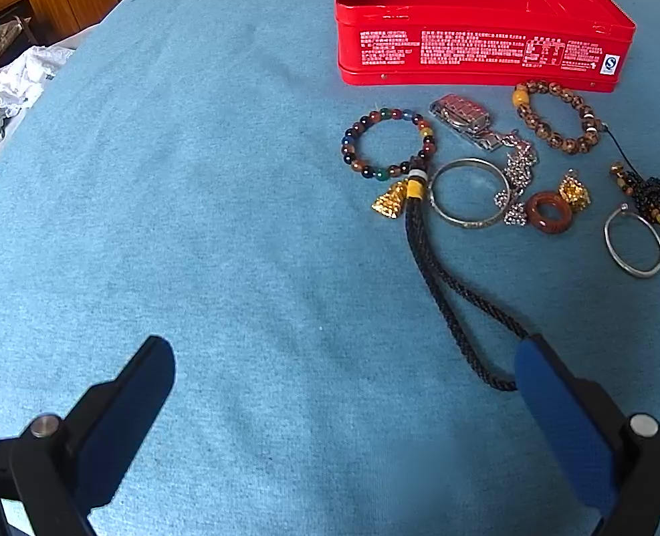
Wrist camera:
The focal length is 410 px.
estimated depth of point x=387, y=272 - 20.2cm.
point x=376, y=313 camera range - 19.1cm.
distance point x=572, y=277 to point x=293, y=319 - 14.4cm.
